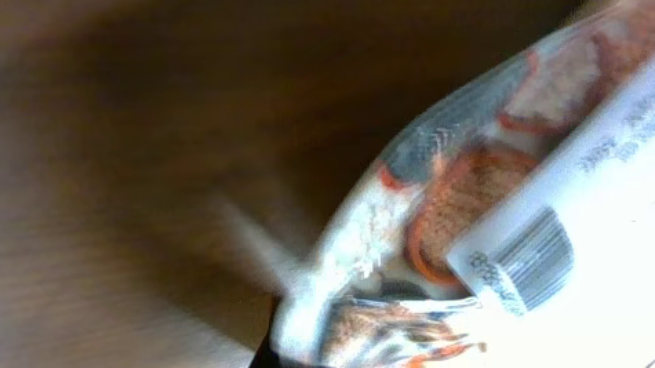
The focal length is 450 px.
Query: Would you mind estimating how wide the barcode label at <534, 258> is? In inches, please.
Result: 0.4 inches
Query: Looking at this photo, what's the depth of the crinkled snack packet at <531, 221>? In inches, please.
Result: 2.8 inches
Query: Tell me the distance between the camera and the barcode label at <534, 258>. In inches, please.
Result: 2.8 inches
